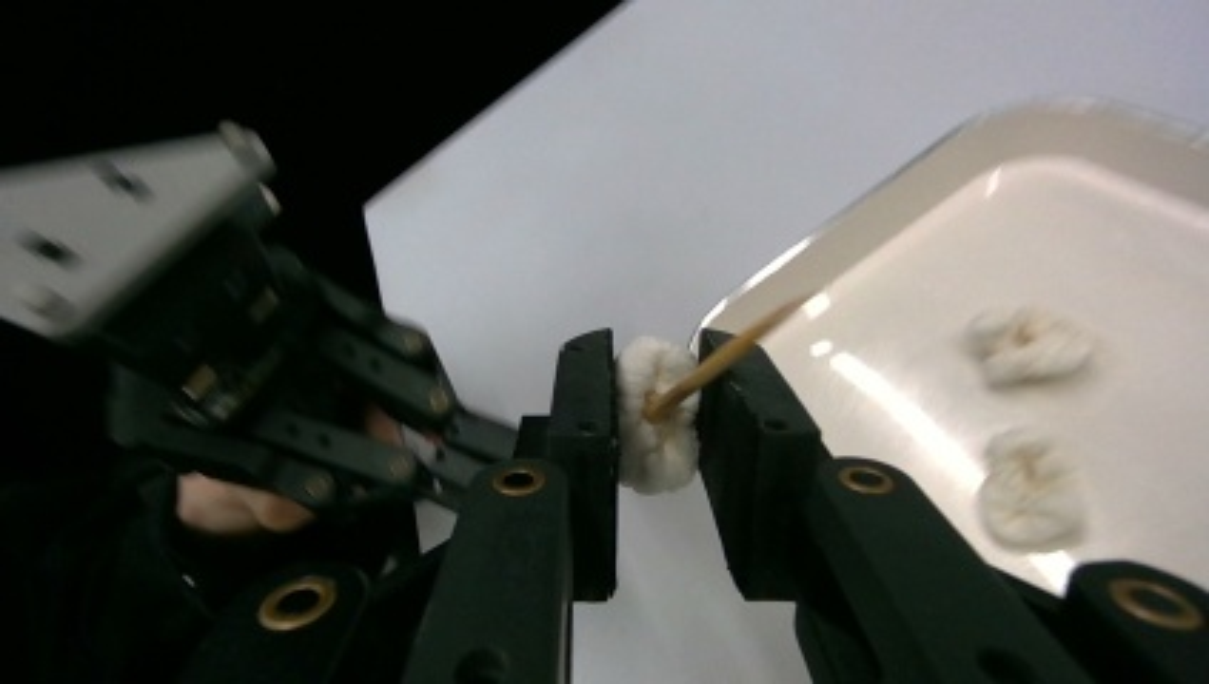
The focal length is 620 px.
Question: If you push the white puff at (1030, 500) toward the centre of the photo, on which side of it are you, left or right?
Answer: Right

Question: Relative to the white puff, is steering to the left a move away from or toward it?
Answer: Away from

